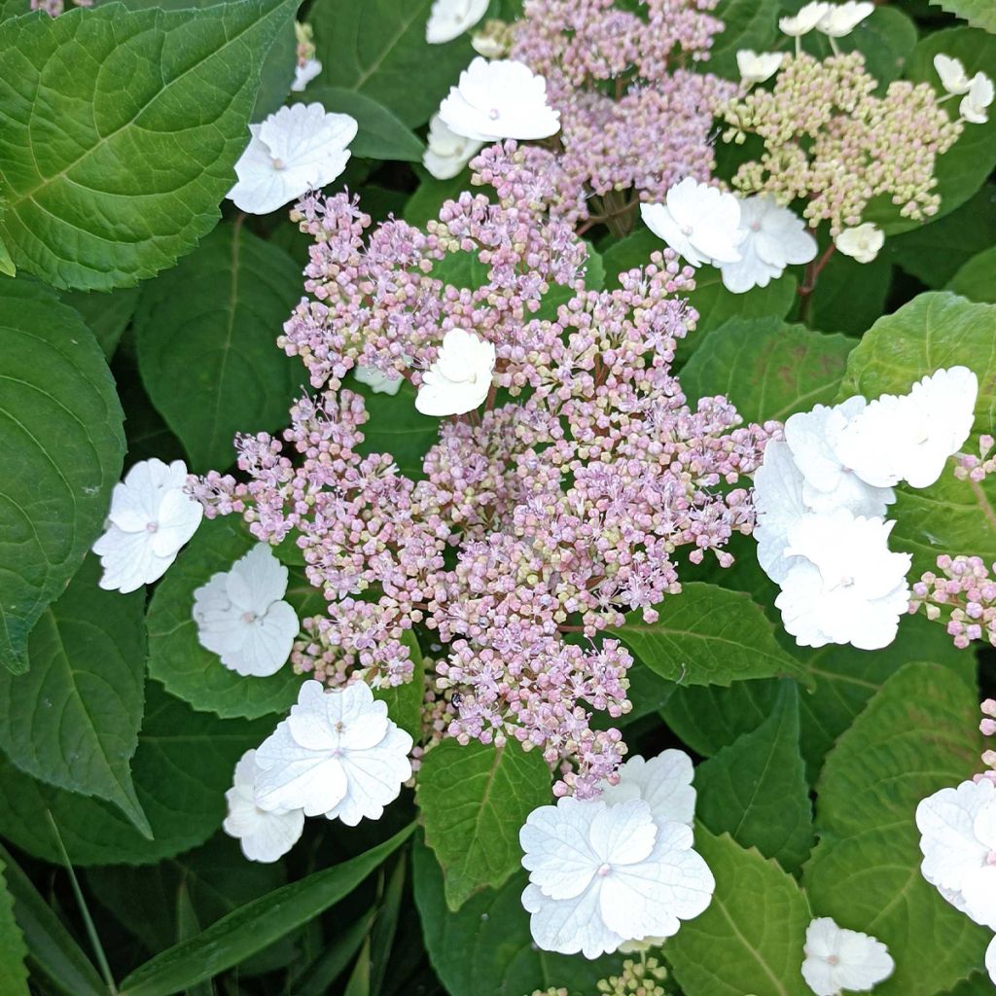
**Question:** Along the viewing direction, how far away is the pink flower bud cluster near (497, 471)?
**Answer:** The depth is 0.330 m.

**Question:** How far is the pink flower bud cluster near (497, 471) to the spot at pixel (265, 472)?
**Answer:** Just about 0.044 m.

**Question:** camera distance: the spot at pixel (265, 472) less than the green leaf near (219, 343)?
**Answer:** Yes.

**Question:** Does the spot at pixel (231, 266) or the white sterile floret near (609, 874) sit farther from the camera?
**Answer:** The spot at pixel (231, 266) is further.

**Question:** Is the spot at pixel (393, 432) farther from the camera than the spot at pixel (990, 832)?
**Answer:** Yes.

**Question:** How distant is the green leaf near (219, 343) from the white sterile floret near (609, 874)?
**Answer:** Roughly 0.144 m in a straight line.

